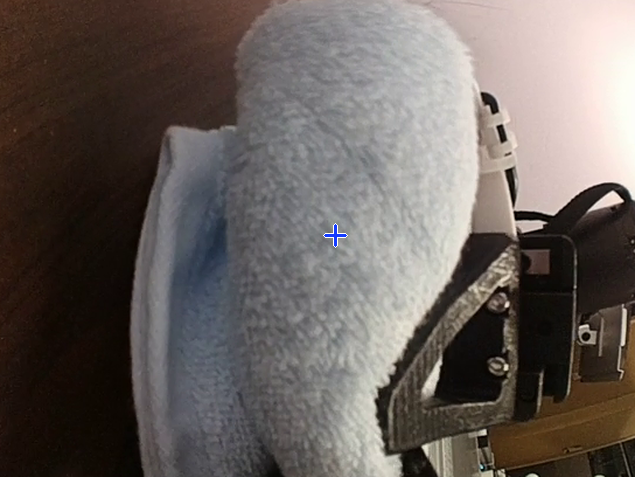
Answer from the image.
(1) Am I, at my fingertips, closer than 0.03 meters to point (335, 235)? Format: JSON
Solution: {"result": false}
